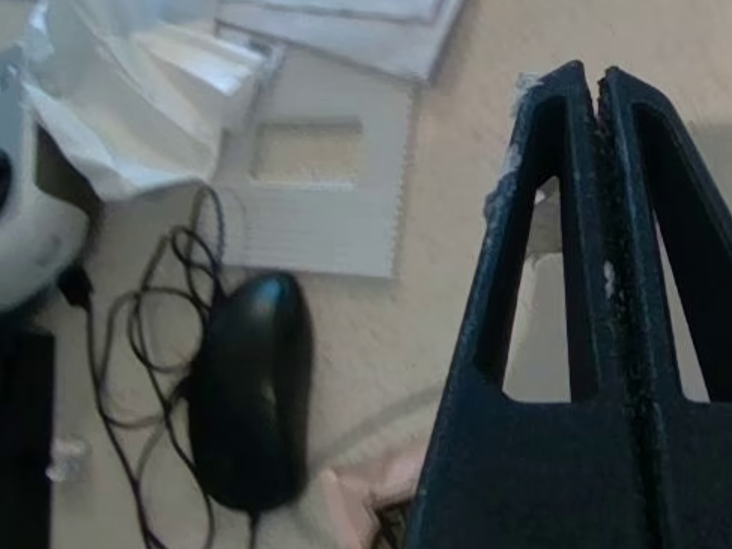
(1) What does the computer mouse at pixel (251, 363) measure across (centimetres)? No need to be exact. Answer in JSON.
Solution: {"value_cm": 6}
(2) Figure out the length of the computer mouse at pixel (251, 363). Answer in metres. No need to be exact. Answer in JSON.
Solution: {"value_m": 0.12}
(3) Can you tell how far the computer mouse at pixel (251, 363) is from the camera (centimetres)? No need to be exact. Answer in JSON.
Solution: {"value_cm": 48}
